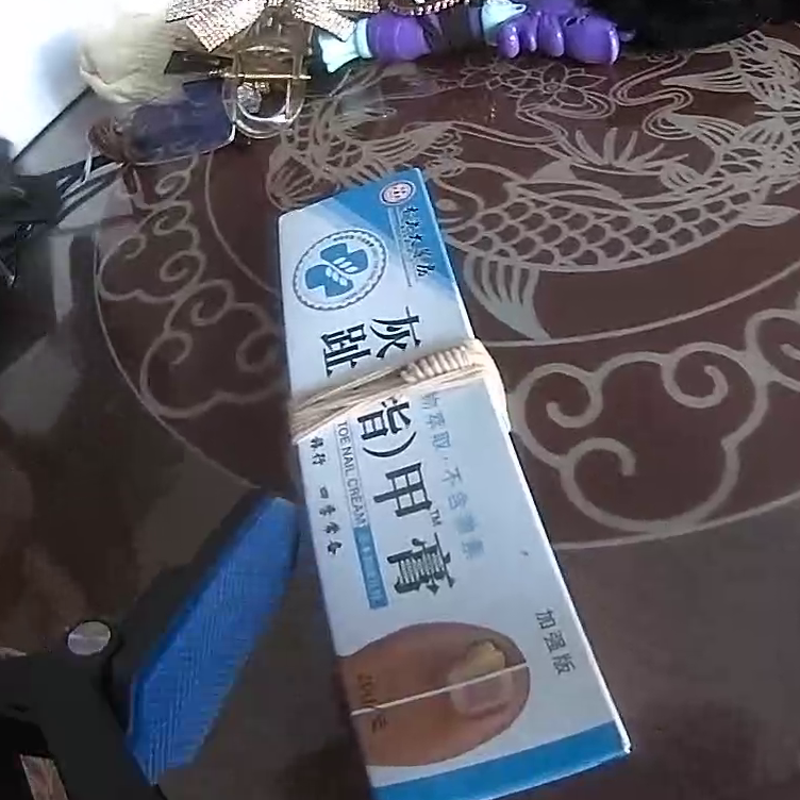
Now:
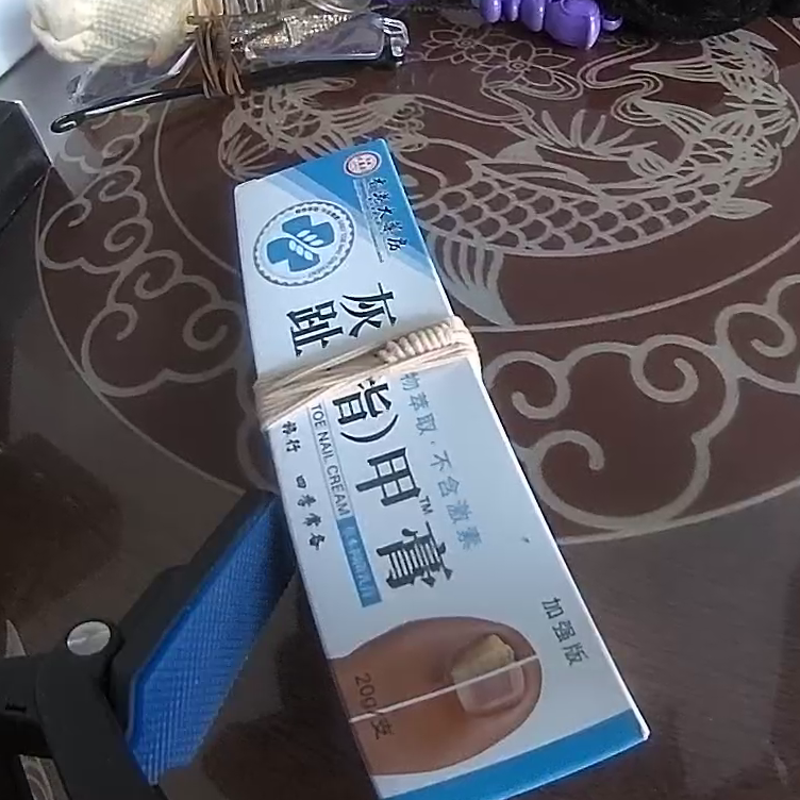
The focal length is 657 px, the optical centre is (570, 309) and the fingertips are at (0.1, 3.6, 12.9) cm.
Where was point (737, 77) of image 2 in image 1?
[767, 85]
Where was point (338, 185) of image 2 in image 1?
[373, 214]
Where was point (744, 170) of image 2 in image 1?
[773, 178]
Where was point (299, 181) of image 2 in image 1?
[337, 210]
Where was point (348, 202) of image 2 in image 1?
[381, 230]
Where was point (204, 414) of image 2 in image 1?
[254, 432]
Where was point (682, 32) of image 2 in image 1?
[691, 41]
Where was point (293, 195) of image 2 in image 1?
[331, 224]
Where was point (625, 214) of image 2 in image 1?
[656, 227]
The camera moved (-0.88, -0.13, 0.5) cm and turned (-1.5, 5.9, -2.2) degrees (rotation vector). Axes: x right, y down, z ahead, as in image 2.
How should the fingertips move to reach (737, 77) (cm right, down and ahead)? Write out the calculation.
Same point in image 1: (767, 85)
Lens distortion: too large to triangulate
Depth by eye ≈ 22.3 cm
Right of the camera ≈ 6.1 cm
Down from the camera ≈ -8.5 cm
Offset = (right, down, depth) - fingertips = (6.1, -8.5, 22.3) - (0.1, 3.6, 12.9) = (6.0, -12.1, 9.4) cm
Between the fingers? no
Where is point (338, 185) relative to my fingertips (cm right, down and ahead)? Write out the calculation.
Same point in image 1: (373, 214)
Lens distortion: too large to triangulate
Depth by eye ≈ 14.5 cm
Right of the camera ≈ -5.4 cm
Down from the camera ≈ -2.9 cm
Offset = (right, down, depth) - fingertips = (-5.4, -2.9, 14.5) - (0.1, 3.6, 12.9) = (-5.5, -6.5, 1.6) cm
Between the fingers? no
